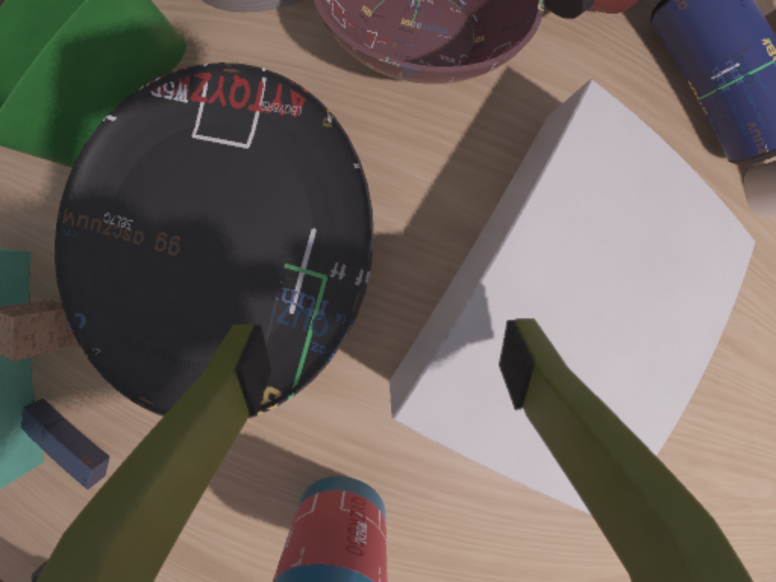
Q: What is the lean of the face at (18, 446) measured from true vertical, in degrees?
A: About 0°
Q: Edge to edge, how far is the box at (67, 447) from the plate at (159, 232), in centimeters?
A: About 6 cm
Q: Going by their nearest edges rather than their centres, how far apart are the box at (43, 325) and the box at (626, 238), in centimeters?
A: About 19 cm
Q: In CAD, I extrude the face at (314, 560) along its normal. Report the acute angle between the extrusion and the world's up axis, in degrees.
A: About 90°
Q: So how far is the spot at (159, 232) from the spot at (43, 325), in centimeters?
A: About 9 cm
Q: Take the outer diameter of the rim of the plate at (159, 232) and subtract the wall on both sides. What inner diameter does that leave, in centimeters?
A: About 18 cm
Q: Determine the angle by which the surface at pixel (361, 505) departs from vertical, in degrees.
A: About 0°
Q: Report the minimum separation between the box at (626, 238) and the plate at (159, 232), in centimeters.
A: About 3 cm
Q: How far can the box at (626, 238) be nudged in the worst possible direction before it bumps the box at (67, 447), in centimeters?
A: About 18 cm
